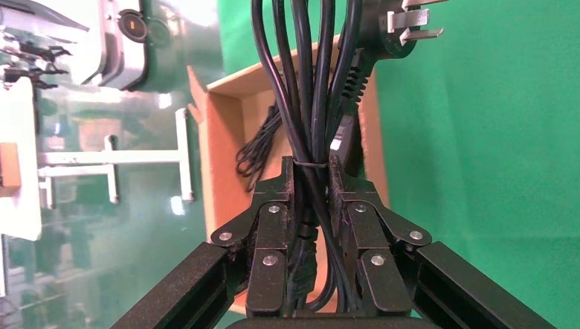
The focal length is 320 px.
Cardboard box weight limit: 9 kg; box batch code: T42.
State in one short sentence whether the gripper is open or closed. The gripper is closed around something.
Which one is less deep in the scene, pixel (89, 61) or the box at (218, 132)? box at (218, 132)
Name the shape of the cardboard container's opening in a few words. Roughly rectangular.
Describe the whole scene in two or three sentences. A black gripper is holding a bundle of black cables with a plug hanging near the top, above an open cardboard box. Another coiled black cable lies inside the box, which rests on a bright green surface. To the left is a shiny green floor with white frames and other equipment on it.
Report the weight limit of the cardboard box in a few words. 9 kg
